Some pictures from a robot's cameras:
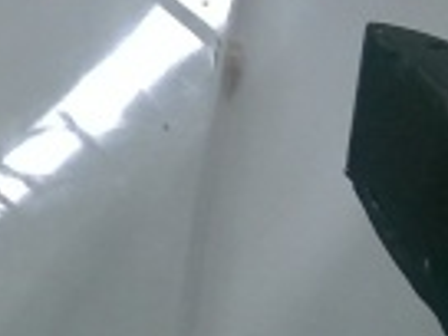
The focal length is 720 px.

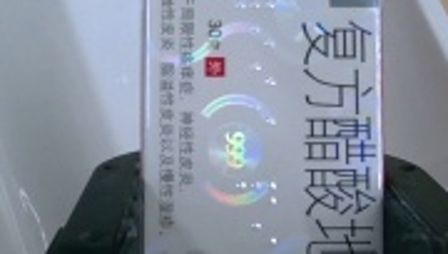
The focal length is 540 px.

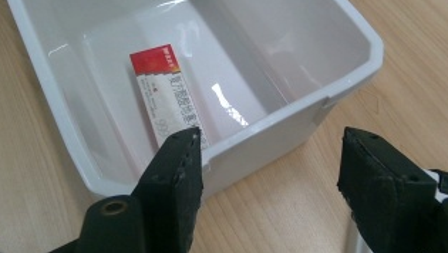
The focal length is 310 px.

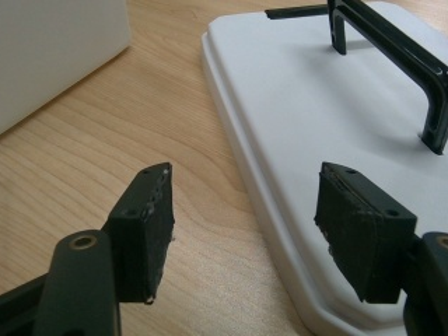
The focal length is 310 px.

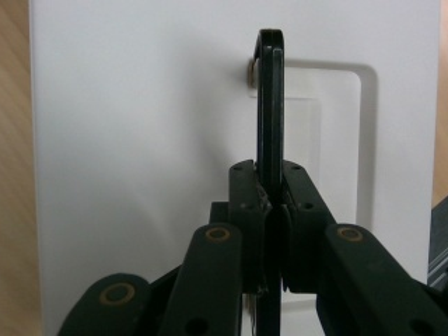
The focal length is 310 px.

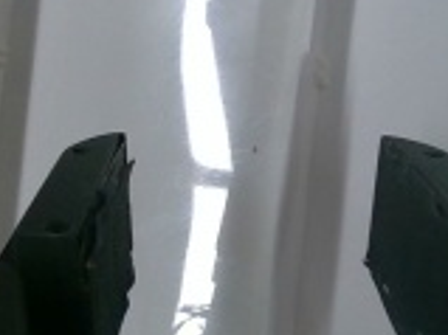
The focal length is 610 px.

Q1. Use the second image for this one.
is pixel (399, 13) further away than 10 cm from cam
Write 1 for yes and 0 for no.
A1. 1

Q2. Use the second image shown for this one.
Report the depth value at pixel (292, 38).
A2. 8.7 cm, roughly.

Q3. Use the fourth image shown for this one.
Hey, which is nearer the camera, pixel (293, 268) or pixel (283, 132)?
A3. Pixel (293, 268) is nearer.

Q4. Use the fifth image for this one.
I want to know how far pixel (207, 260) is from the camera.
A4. Pixel (207, 260) sits about 6.3 cm away.

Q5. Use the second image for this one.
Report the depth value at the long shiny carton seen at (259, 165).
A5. Maybe 8.6 cm.

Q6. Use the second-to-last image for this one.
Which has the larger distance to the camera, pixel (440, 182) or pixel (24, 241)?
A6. The farther one is pixel (440, 182).

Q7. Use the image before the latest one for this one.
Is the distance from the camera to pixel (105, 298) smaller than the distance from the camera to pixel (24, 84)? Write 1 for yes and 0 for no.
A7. 1

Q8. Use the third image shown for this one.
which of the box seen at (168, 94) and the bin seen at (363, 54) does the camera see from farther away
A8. That's the box.

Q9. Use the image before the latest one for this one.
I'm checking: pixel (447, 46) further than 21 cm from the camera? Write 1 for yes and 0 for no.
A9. 1

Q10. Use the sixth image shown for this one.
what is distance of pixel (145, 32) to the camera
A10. Around 15.3 cm.

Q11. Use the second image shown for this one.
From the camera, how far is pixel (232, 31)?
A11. Looks like 8.7 cm.

